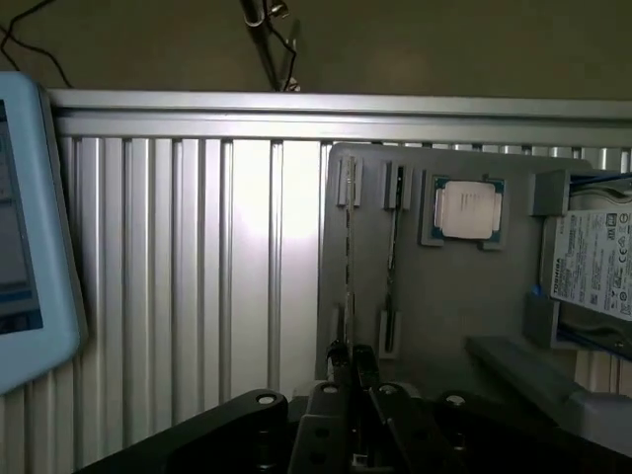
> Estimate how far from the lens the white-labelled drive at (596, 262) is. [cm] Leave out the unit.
23.3
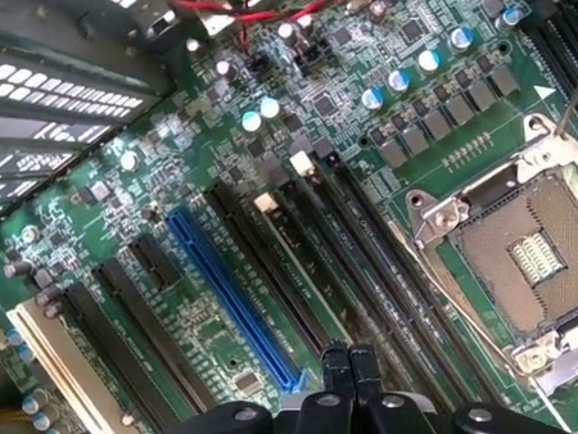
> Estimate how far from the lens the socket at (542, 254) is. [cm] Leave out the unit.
20.4
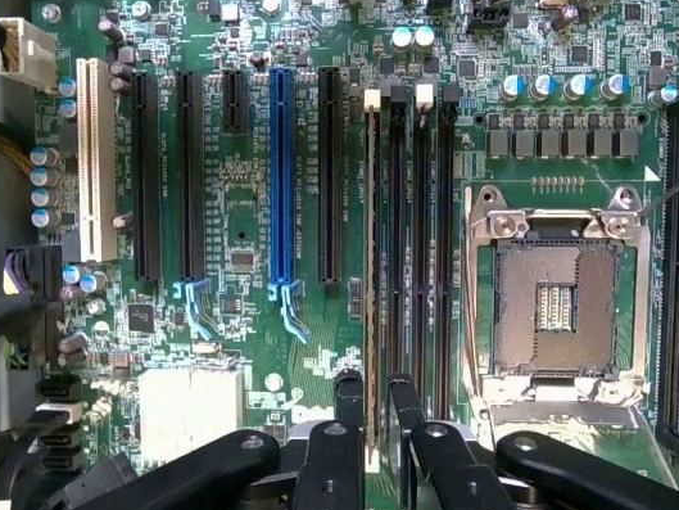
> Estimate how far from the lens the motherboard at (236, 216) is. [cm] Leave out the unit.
22.3
